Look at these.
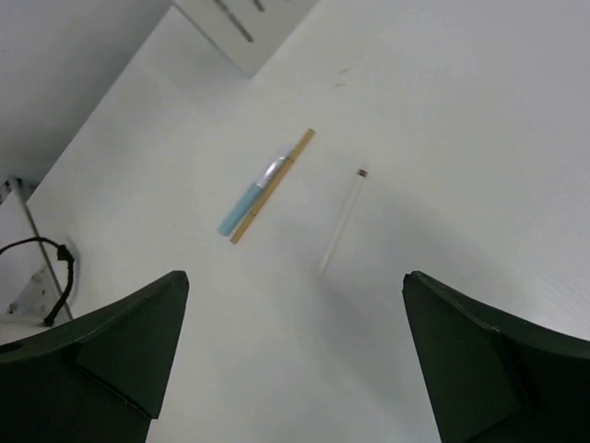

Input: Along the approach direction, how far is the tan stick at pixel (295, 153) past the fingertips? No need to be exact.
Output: About 24 cm.
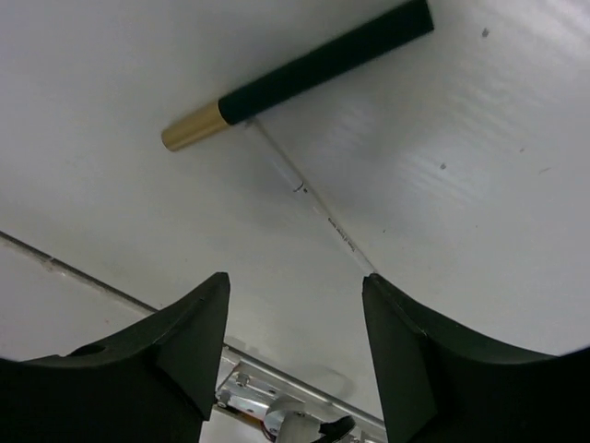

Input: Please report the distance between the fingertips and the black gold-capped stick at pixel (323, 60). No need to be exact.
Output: About 9 cm.
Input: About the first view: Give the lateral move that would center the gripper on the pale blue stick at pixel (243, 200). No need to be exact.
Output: 6 cm to the left.
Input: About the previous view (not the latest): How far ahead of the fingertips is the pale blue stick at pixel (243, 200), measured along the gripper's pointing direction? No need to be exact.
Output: About 21 cm.
